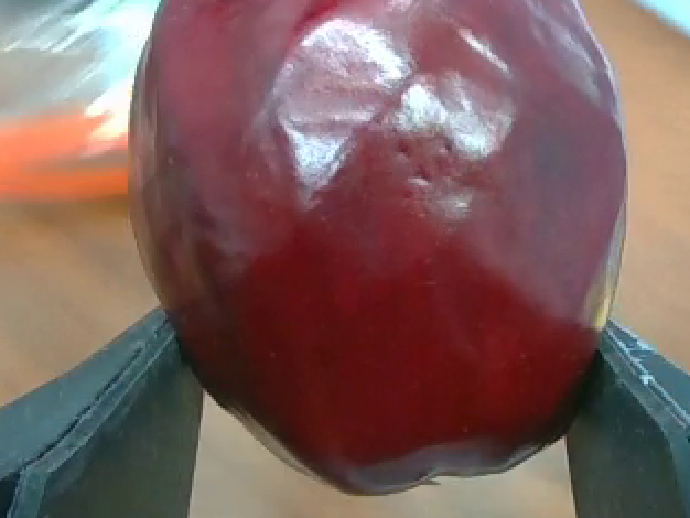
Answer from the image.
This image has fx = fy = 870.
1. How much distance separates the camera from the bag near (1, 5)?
36 centimeters.
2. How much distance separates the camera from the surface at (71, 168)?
33 centimeters.
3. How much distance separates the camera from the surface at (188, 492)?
13 centimeters.
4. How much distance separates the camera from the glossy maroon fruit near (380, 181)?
10 centimeters.
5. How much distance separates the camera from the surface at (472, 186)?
10 centimeters.
